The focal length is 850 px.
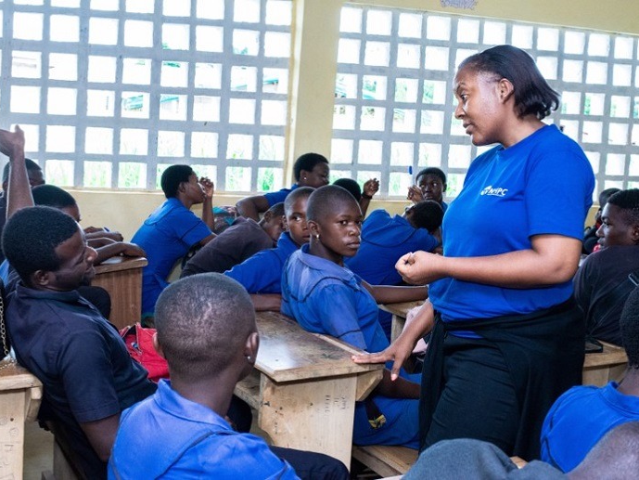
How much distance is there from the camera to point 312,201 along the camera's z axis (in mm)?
3125

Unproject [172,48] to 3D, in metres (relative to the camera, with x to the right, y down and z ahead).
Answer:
(-1.13, -1.46, 6.45)

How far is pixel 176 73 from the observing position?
650 centimetres

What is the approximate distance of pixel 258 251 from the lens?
13.5 feet

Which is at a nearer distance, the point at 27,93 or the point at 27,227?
the point at 27,227

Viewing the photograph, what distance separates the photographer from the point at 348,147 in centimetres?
703

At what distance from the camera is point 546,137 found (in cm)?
196

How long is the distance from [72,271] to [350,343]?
0.90m

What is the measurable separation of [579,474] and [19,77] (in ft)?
19.2

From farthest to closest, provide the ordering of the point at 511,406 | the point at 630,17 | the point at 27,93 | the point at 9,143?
the point at 630,17, the point at 27,93, the point at 9,143, the point at 511,406

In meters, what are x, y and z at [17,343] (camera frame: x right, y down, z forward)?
(-0.79, 0.27, 2.18)

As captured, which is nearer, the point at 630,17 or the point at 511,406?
the point at 511,406

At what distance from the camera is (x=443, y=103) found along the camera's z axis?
727 centimetres

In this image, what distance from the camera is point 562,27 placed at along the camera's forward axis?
7.46 m

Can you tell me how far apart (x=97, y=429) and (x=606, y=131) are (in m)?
6.69

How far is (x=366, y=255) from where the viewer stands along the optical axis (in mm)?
4190

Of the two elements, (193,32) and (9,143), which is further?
(193,32)

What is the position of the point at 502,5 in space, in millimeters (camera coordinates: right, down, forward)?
(1539, -1978, 7164)

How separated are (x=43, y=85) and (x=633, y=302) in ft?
17.2

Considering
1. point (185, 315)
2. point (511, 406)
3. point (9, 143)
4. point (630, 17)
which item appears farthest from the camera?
point (630, 17)

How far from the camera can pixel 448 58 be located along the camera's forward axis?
7189mm

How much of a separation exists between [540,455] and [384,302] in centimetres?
169

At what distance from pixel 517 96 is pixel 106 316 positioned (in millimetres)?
2486
